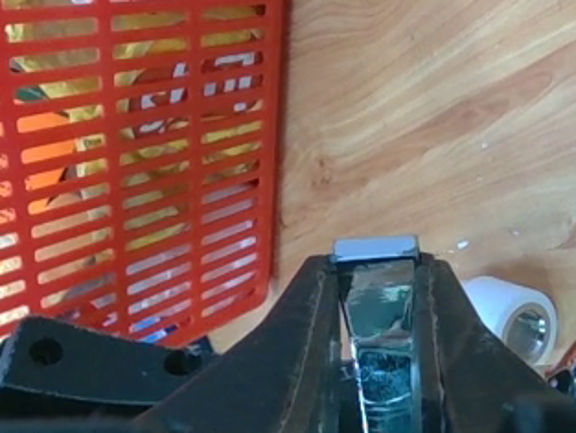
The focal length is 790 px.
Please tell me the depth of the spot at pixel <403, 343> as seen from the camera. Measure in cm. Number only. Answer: 13.0
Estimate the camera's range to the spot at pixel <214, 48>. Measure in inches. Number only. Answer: 17.1
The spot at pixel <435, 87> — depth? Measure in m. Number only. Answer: 0.360
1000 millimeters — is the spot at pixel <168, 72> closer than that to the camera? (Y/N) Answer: Y.
